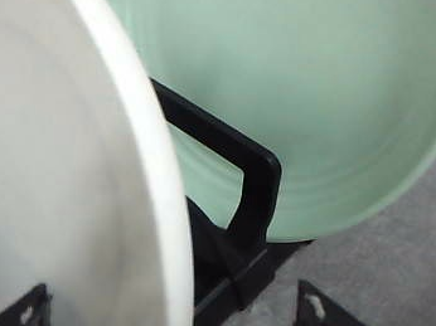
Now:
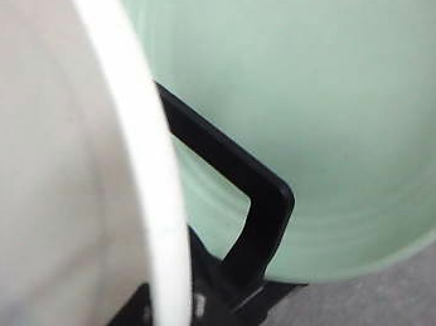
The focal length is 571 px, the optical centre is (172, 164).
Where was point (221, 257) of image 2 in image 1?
[224, 226]
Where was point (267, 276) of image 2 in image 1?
[269, 238]
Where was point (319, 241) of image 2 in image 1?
[312, 200]
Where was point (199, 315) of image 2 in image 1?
on the gripper
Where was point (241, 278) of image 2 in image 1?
[244, 244]
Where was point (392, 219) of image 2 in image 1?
[374, 172]
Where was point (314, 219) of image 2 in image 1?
[306, 182]
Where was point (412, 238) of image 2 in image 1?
[393, 187]
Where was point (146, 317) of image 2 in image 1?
on the gripper
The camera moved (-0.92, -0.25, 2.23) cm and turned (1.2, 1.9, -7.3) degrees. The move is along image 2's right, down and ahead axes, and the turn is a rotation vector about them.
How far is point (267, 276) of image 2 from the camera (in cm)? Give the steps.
Same point in image 1: (269, 238)
Lens distortion: small
With the camera's turn undone = (269, 238) rotated by (-1.2, -1.9, 7.3) degrees = (239, 260)
Parallax in x = 239 - 267 = -28 px
Pixels from centre = 239 - 172 = 67 px
Depth = (focal length × move right - pixels from centre × move ahead) / parallax = (571 × (-0.92) - 67 × 2.23) / (-28) = (-525.32 - 149.41) / (-28) = -674.73 / (-28) = 24.1 cm
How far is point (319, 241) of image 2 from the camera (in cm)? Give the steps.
Same point in image 1: (312, 200)
Lens distortion: small
With the camera's turn undone = (312, 200) rotated by (-1.2, -1.9, 7.3) degrees = (286, 228)
Parallax in x = 286 - 319 = -33 px
Pixels from centre = 286 - 172 = 114 px
Depth = (focal length × move right - pixels from centre × move ahead) / parallax = (571 × (-0.92) - 114 × 2.23) / (-33) = (-525.32 - 254.22) / (-33) = -779.54 / (-33) = 23.6 cm
